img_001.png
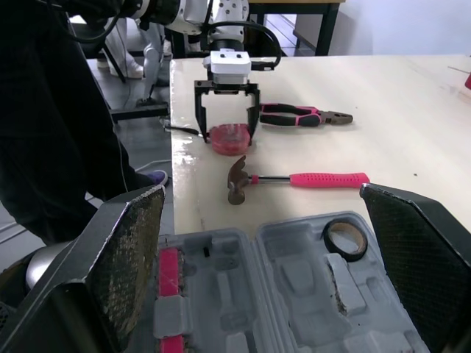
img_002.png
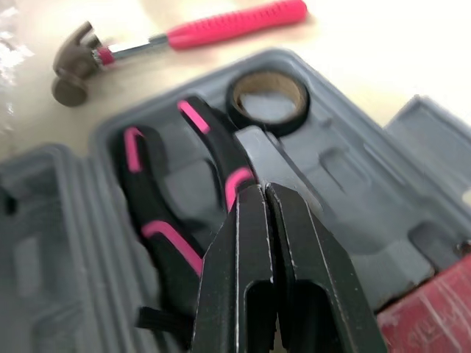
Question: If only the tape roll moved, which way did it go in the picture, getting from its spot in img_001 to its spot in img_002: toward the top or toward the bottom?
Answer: toward the top

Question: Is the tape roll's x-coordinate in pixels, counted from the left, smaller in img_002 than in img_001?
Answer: yes

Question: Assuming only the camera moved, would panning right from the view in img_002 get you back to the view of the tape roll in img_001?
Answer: no

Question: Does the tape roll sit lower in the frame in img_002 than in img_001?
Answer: no

